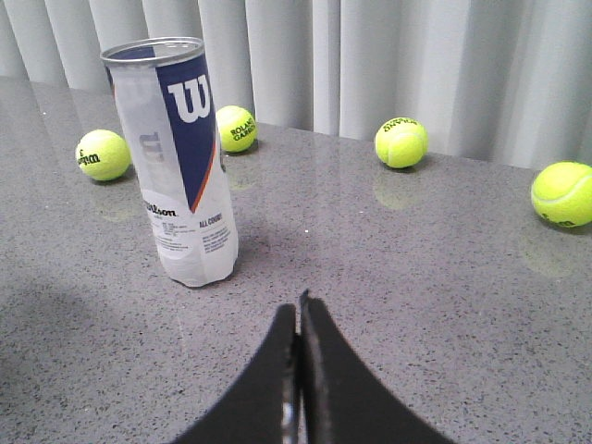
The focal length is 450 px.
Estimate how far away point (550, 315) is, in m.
0.379
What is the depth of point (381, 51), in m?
0.648
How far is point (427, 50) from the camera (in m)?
0.620
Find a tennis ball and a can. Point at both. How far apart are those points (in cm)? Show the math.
Tennis ball: pixel (561, 187), depth ≈ 46.5 cm
Can: pixel (159, 79), depth ≈ 30.9 cm
Gap in the image plane ≈ 36.7 cm
Depth gap = 46.5 - 30.9 = 15.6 cm
Total distance = sqrt(gap in the image plane^2 + depth gap^2) = sqrt(36.7^2 + 15.6^2) = 39.9 cm
